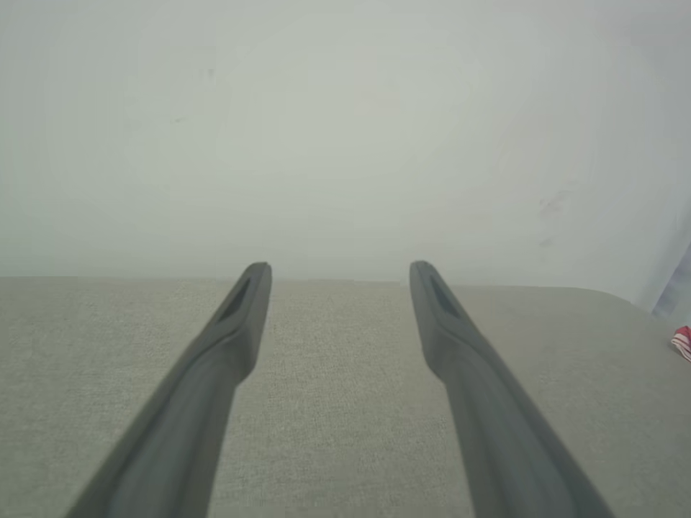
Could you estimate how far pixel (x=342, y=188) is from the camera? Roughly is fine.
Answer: 0.63m
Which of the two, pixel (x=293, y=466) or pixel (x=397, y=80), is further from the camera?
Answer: pixel (x=397, y=80)
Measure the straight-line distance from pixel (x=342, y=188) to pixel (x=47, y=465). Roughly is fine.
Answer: 0.52m
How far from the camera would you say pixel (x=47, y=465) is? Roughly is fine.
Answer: 0.21m
